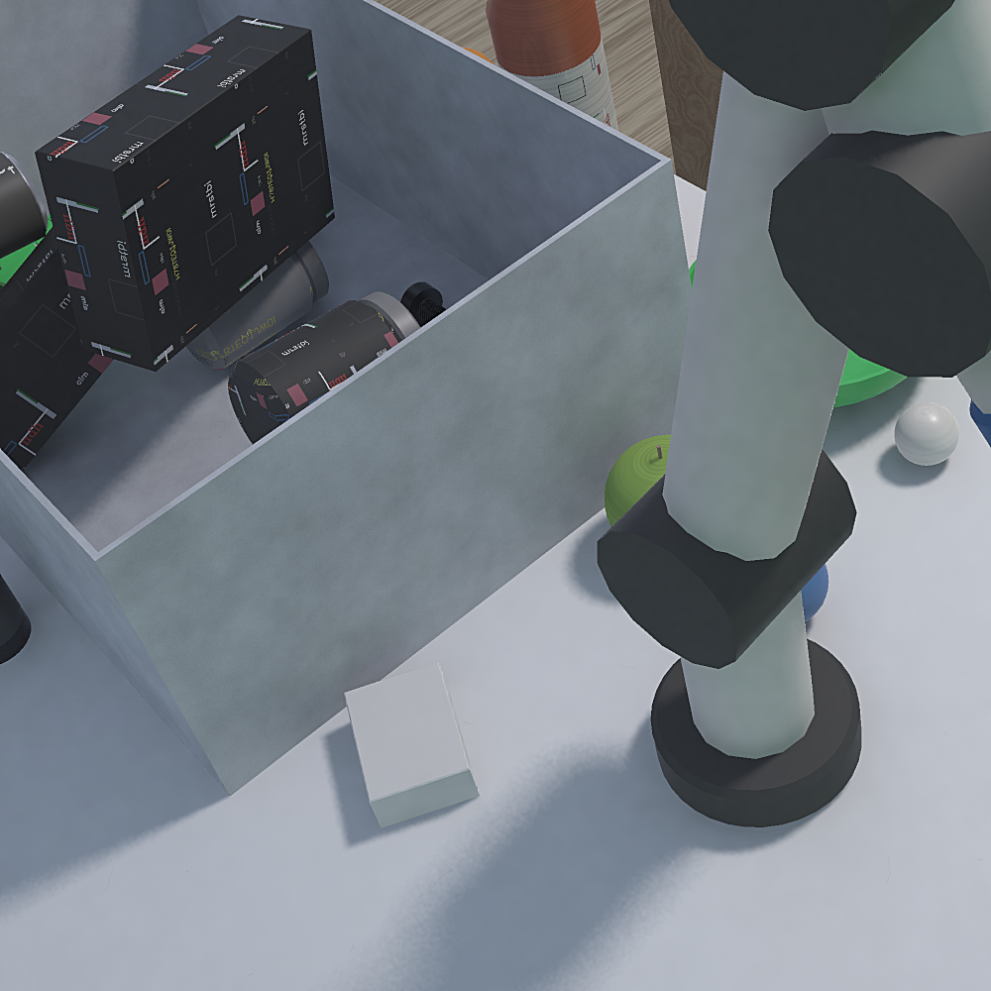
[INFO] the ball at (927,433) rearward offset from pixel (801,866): 14.2 centimetres
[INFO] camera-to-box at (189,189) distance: 110.9 centimetres
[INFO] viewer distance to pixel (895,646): 100.8 centimetres
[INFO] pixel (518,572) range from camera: 110.3 centimetres
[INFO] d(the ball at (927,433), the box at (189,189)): 49.1 centimetres
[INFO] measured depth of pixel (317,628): 100.7 centimetres
